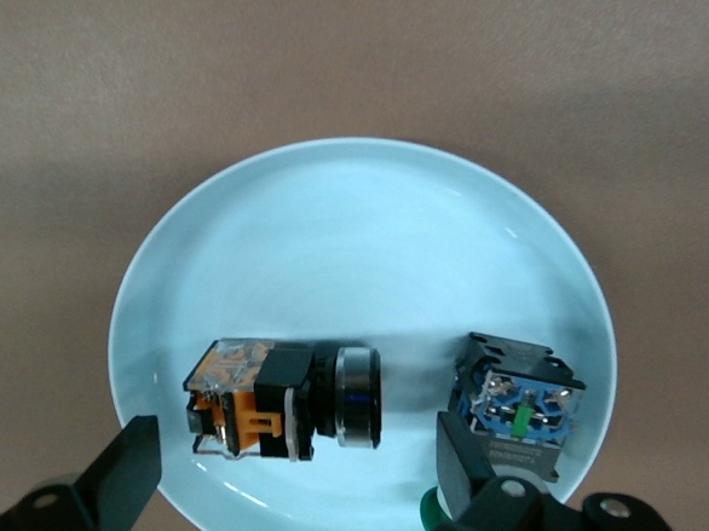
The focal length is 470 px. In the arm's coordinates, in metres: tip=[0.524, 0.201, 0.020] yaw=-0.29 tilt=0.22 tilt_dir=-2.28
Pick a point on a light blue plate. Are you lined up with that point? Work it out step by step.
Light blue plate: at (351, 229)
Where the gripper would land: (301, 423)
Error right in the image ≈ 0.018 m
Error up in the image ≈ 0.064 m
Image right, in the arm's axes = (cos(yaw), sin(yaw)) = (cos(-0.29), sin(-0.29)) = (0.958, -0.286)
Image up, in the arm's axes = (-sin(yaw), cos(yaw)) = (0.286, 0.958)
Move = error right * image right + error up * image up = 0.018 * (0.958, -0.286) + 0.064 * (0.286, 0.958) = (0.036, 0.056) m
Goal = tip + move = (0.524, 0.201) + (0.036, 0.056) = (0.560, 0.257) m
Length of the move = sqrt(0.036^2 + 0.056^2) = 0.067 m
Lined up (within 0.02 m)? 0.067 >= 0.02, so no
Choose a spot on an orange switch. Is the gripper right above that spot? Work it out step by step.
Orange switch: at (284, 402)
Where the gripper would land: (301, 423)
Error right in the image ≈ -0.003 m
Error up in the image ≈ 0.014 m
Image right, in the arm's axes = (cos(yaw), sin(yaw)) = (cos(-0.29), sin(-0.29)) = (0.958, -0.286)
Image up, in the arm's axes = (-sin(yaw), cos(yaw)) = (0.286, 0.958)
Move = error right * image right + error up * image up = -0.003 * (0.958, -0.286) + 0.014 * (0.286, 0.958) = (0.001, 0.014) m
Goal = tip + move = (0.524, 0.201) + (0.001, 0.014) = (0.525, 0.215) m
Length of the move = sqrt(0.001^2 + 0.014^2) = 0.014 m
Lined up (within 0.02 m)? 0.014 < 0.02, so yes
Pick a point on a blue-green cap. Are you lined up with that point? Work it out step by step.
Blue-green cap: at (520, 404)
Where the gripper would land: (301, 423)
Error right in the image ≈ 0.075 m
Error up in the image ≈ 0.010 m
Image right, in the arm's axes = (cos(yaw), sin(yaw)) = (cos(-0.29), sin(-0.29)) = (0.958, -0.286)
Image up, in the arm's axes = (-sin(yaw), cos(yaw)) = (0.286, 0.958)
Move = error right * image right + error up * image up = 0.075 * (0.958, -0.286) + 0.010 * (0.286, 0.958) = (0.075, -0.012) m
Goal = tip + move = (0.524, 0.201) + (0.075, -0.012) = (0.599, 0.189) m
Length of the move = sqrt(0.075^2 + (-0.012)^2) = 0.076 m
Lined up (within 0.02 m)? 0.076 >= 0.02, so no
